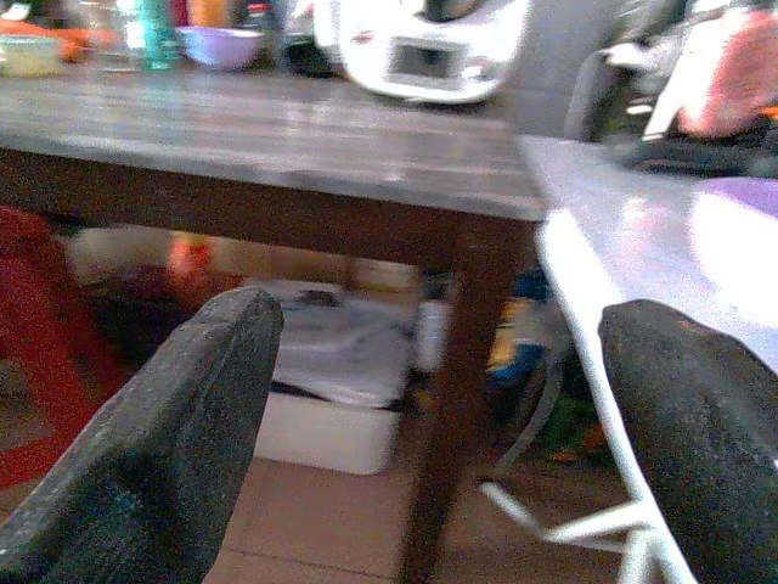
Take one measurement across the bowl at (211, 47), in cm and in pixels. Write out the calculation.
Actual span ≈ 11.8 cm
Opposite edges: (184, 46), (258, 51)
Span in pixels = √((258 - 184)² + (51 - 46)²) = 74 px
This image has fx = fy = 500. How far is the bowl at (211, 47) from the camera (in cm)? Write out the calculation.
Distance = focal length × actual span / span in pixels = 500 × 11.8 / 74 = 79.7 cm
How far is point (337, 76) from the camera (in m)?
0.90
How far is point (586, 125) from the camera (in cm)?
92.2
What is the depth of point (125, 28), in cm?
68.6
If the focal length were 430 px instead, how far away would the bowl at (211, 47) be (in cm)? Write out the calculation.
Distance = focal length × actual span / span in pixels = 430 × 11.8 / 74 = 68.6 cm
